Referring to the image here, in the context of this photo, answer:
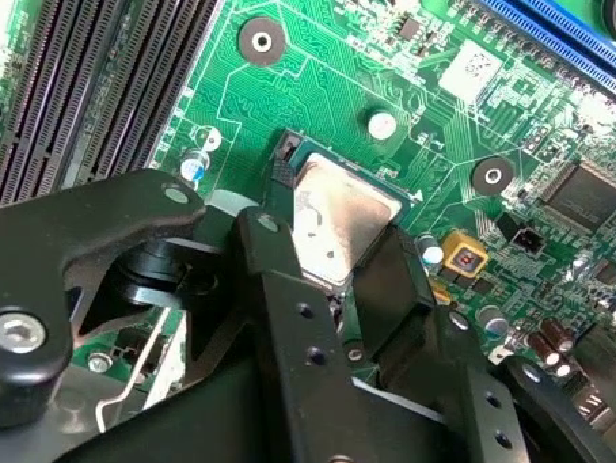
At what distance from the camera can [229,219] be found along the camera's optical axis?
121mm

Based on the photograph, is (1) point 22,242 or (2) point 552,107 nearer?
(1) point 22,242

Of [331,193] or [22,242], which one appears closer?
[22,242]

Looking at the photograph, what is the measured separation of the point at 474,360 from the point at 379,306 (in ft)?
0.096

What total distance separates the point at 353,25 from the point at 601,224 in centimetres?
9.6

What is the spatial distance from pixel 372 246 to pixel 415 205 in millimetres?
18

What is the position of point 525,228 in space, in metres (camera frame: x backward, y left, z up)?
(-0.151, -0.061, 0.001)

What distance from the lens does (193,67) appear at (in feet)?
0.454

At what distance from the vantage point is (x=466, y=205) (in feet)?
0.526

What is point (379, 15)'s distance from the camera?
0.135 meters

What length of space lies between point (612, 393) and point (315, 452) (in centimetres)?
13.9

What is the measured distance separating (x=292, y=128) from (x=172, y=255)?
0.058 metres

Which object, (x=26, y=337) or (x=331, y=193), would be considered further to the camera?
(x=331, y=193)

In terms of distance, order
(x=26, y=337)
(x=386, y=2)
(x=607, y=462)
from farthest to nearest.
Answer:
1. (x=386, y=2)
2. (x=607, y=462)
3. (x=26, y=337)

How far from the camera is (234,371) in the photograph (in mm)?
80

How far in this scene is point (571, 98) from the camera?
147 mm

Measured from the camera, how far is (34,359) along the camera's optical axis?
0.201ft

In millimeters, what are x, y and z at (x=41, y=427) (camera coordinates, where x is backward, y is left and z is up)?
(-65, 33, -24)

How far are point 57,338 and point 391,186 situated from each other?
108 millimetres

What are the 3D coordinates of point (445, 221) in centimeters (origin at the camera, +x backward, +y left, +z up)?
(-16.2, -4.1, 0.3)

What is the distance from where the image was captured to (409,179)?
0.156 metres

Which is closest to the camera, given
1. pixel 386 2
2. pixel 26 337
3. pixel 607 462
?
pixel 26 337

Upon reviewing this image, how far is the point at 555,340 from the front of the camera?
0.174 meters
